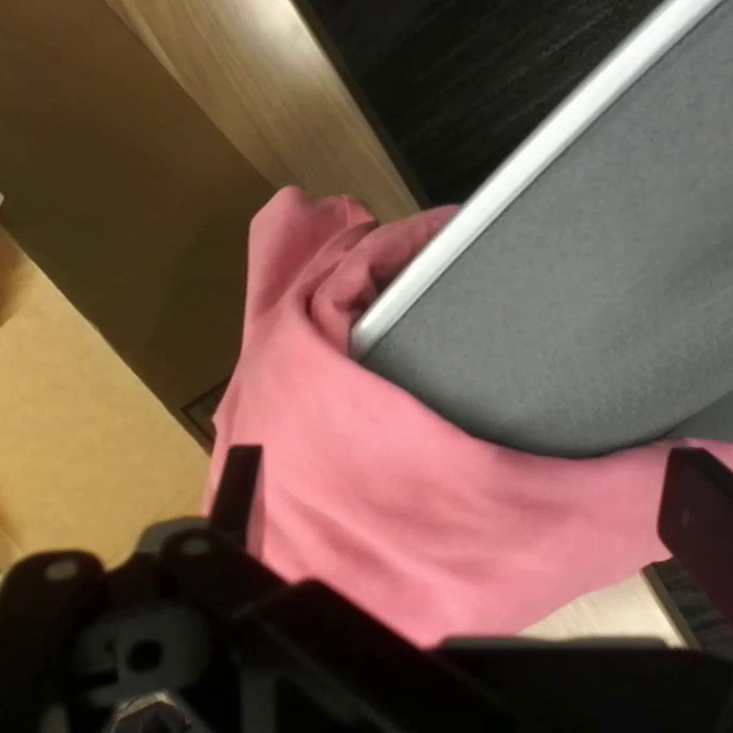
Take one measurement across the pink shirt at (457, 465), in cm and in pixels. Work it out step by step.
Actual size ≈ 16.1 cm
Edge pixels: (246, 292), (605, 586)
Size in the image = sqrt((605 - 246)^2 + (586 - 292)^2) = 464 px
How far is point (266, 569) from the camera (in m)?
0.109
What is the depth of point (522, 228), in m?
0.180
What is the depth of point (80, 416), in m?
0.371
